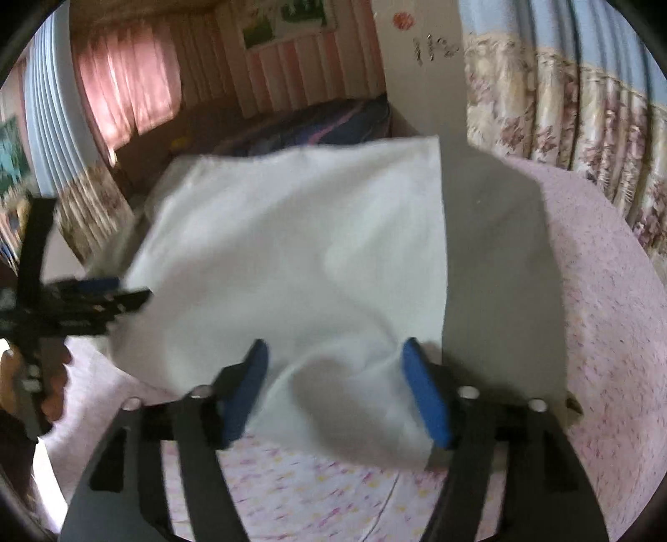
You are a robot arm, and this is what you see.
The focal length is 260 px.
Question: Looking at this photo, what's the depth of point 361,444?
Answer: The depth of point 361,444 is 0.10 m.

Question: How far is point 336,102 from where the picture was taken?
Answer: The scene depth at point 336,102 is 2.46 m.

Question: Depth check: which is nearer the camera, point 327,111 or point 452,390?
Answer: Comparing point 327,111 with point 452,390, the nearer to the camera is point 452,390.

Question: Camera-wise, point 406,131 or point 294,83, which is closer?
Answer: From the camera's viewpoint, the closer of point 406,131 and point 294,83 is point 406,131.

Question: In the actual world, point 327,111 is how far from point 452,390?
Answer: In the real scene, point 327,111 and point 452,390 are separated by 2.50 m, point to point.

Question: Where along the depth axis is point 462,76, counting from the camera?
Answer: The depth of point 462,76 is 1.58 m.

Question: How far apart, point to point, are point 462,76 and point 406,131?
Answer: Straight-line distance, point 462,76 to point 406,131: 0.84 m.

